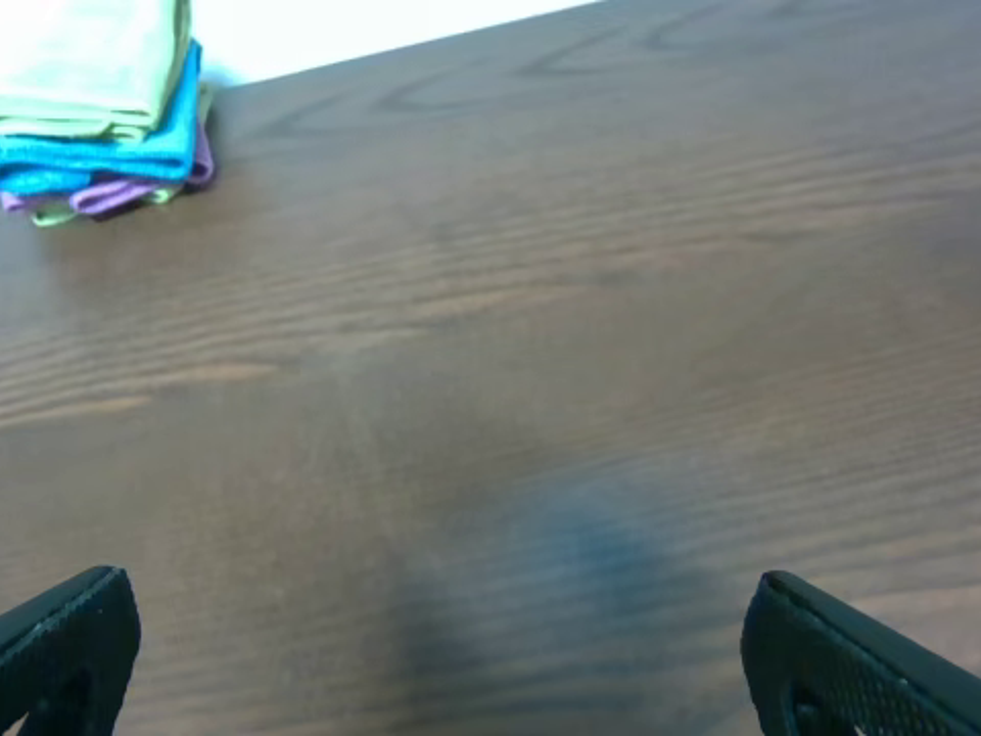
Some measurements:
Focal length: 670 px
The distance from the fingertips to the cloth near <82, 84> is 40.0 centimetres.
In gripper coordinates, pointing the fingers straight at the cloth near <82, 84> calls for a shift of 20.3 centimetres left and 5.3 centimetres up.
